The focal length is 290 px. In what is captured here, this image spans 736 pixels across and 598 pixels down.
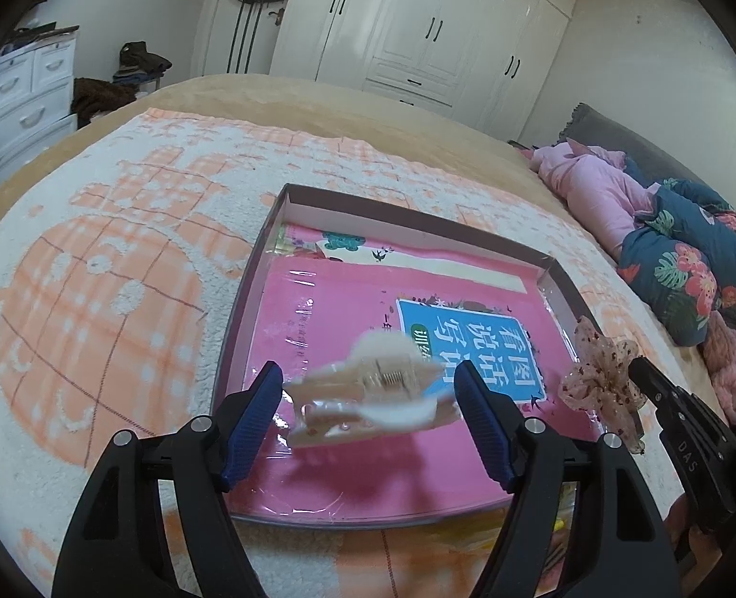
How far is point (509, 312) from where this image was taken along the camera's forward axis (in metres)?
0.249

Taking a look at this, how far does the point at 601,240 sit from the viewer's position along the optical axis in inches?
24.63

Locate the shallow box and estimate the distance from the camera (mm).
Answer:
(253,257), 155 mm

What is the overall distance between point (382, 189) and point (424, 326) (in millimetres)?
209

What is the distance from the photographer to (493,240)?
10.66 inches

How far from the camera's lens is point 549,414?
0.180 metres

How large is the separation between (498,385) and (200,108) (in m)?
0.685

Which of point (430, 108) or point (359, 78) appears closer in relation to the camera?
point (359, 78)

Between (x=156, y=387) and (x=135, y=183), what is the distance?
0.772 ft

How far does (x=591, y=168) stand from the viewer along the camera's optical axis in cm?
64.8

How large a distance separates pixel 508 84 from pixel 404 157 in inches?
98.25

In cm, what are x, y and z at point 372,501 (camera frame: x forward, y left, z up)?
(11.5, -0.2, -9.6)

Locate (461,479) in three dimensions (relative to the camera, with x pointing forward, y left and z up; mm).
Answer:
(134, -51, -100)

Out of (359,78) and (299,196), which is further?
(359,78)

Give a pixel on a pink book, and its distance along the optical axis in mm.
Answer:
(348, 305), 198 mm

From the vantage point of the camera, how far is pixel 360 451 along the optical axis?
132 mm

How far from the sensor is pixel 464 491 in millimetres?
129

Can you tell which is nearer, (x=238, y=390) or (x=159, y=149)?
(x=238, y=390)

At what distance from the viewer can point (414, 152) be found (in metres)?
0.540
